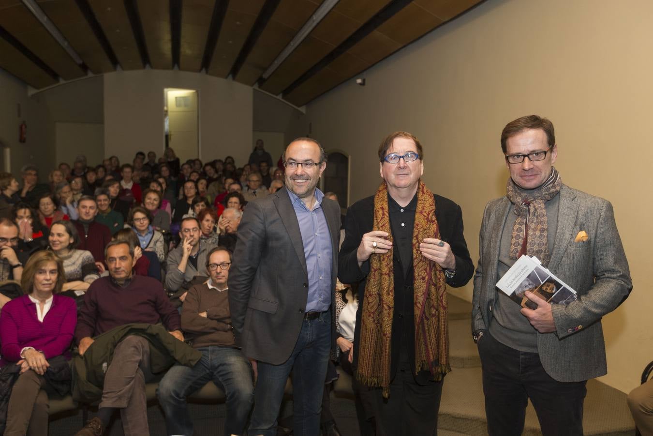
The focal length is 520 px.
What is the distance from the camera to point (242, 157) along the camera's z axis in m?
13.5

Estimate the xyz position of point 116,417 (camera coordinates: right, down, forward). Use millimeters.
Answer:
(-1330, 1265, 3291)

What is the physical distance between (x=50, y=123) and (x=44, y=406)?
12463 millimetres

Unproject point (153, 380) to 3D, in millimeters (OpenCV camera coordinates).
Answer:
(-1018, 953, 3057)

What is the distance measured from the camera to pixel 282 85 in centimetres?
1227

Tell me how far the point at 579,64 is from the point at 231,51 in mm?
8074

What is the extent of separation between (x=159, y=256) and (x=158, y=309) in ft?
4.41

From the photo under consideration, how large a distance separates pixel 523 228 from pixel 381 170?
56 cm

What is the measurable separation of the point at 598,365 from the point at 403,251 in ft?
2.52

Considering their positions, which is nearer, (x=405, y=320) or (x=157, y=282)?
(x=405, y=320)

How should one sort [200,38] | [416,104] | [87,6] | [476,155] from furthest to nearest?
1. [200,38]
2. [87,6]
3. [416,104]
4. [476,155]

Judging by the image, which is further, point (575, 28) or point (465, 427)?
point (575, 28)

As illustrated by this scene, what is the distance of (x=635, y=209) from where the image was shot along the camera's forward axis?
11.1 ft

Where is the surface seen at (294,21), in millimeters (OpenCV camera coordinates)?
(-485, -3006, 7953)

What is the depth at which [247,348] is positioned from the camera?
215cm

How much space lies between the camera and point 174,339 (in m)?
2.97

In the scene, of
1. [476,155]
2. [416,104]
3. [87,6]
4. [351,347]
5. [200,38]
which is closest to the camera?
[351,347]

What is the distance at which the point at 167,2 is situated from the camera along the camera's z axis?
26.2 feet

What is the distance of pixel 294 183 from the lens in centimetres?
216

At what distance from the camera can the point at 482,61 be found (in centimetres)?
524

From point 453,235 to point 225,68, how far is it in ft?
36.8

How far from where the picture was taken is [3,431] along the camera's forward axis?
8.77 feet

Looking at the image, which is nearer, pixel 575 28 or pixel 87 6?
pixel 575 28
